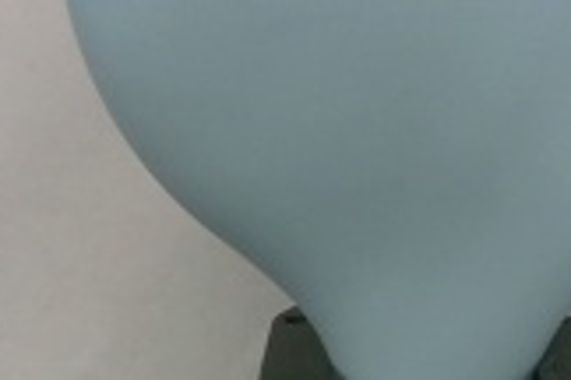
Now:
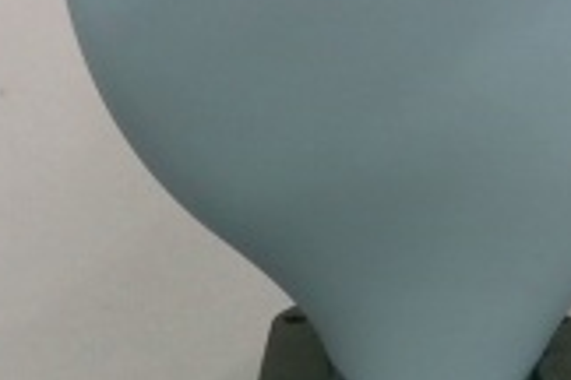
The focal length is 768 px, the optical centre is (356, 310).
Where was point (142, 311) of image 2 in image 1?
[50, 166]
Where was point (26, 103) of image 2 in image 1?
out of view
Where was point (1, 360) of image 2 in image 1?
out of view
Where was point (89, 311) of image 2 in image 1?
out of view
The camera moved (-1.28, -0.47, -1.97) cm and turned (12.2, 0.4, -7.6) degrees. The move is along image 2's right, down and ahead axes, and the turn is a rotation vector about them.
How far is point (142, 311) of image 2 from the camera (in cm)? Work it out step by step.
In image 1: (50, 166)
Lens distortion: small
Corrected for the turn = (50, 166) rotated by (-12.2, -0.4, 7.6) degrees = (61, 292)
Parallax in x = 61 - 142 = -81 px
Pixels from centre = 61 - 356 = -295 px
Depth = (focal length × move right - pixels from centre × move ahead) / parallax = (768 × (-1.28) - (-295) × (-1.97)) / (-81) = (-983.04 - 581.15) / (-81) = -1564.19 / (-81) = 19.3 cm
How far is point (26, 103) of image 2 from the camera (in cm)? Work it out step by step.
In image 1: out of view, so can't triangulate
Depth ≈ 21.3 cm
